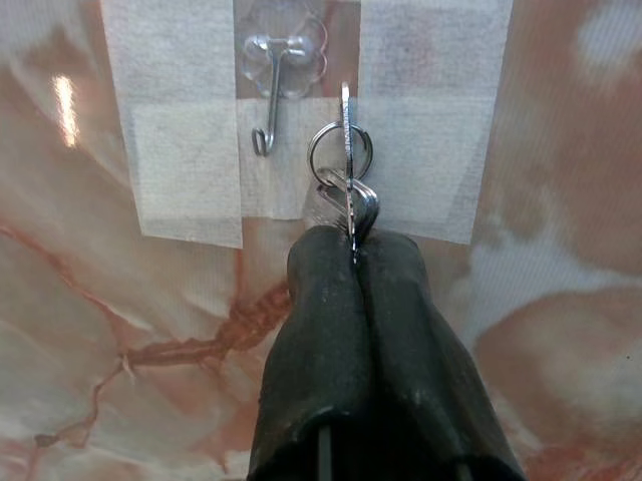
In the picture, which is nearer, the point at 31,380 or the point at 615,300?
the point at 615,300

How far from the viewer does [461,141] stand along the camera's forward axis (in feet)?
0.333

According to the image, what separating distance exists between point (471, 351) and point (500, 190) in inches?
2.19

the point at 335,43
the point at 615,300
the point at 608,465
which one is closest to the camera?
the point at 335,43

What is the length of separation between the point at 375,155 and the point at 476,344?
71 millimetres

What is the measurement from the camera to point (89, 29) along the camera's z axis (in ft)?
0.327

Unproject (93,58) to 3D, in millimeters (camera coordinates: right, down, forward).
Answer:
(-59, -46, 103)

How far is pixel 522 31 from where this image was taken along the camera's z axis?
9.0 cm

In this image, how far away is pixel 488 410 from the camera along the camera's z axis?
2.55 inches

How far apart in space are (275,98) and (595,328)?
116 mm

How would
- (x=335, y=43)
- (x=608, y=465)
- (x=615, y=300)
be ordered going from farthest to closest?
(x=608, y=465) > (x=615, y=300) > (x=335, y=43)

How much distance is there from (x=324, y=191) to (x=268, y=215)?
0.018m

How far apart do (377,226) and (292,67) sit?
47 mm

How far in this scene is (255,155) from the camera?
10.9cm

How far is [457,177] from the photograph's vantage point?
106 mm

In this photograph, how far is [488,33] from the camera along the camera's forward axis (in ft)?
0.296

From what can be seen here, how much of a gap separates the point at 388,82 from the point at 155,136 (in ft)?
0.209

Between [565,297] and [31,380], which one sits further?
[31,380]

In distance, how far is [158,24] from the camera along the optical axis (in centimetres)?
9.7

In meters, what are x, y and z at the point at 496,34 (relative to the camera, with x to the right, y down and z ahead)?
(0.039, -0.046, 0.090)

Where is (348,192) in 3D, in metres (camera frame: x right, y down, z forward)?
(0.006, -0.012, 0.105)

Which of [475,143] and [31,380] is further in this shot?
[31,380]

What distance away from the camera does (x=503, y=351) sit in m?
0.131
